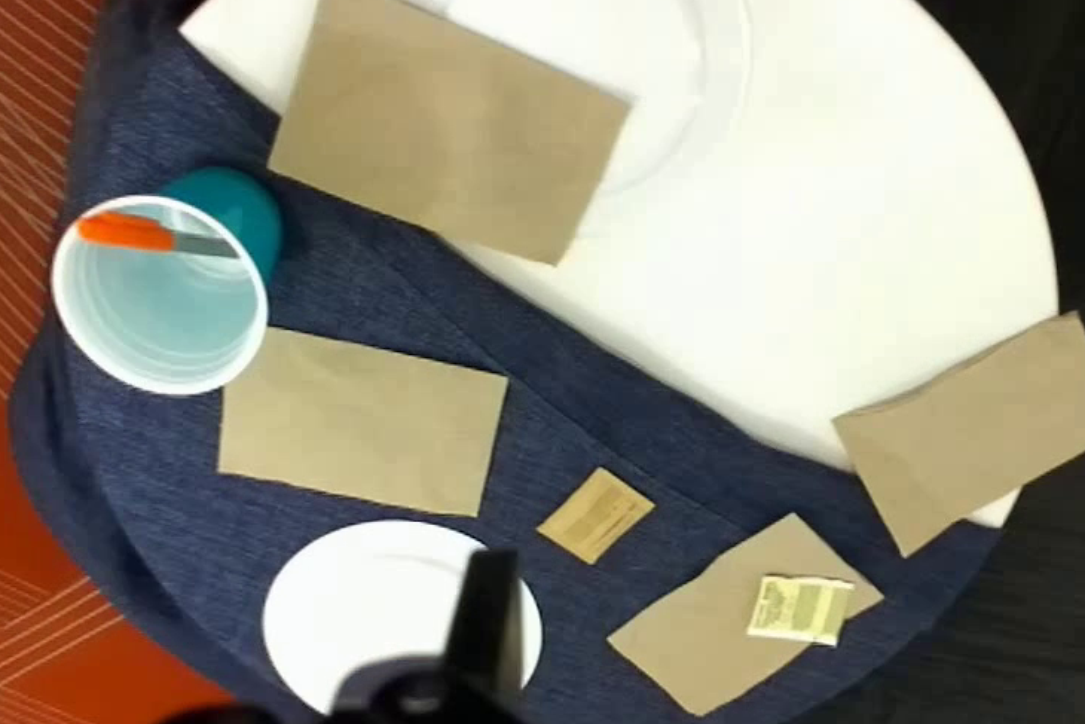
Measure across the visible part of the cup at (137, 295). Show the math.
Real size: about 10.1 cm
Edges: (52, 295), (266, 295)
Size in pixels = 266 - 52 = 214 px
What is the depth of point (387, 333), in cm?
64.4
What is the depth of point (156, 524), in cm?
70.7
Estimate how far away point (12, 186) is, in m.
0.849
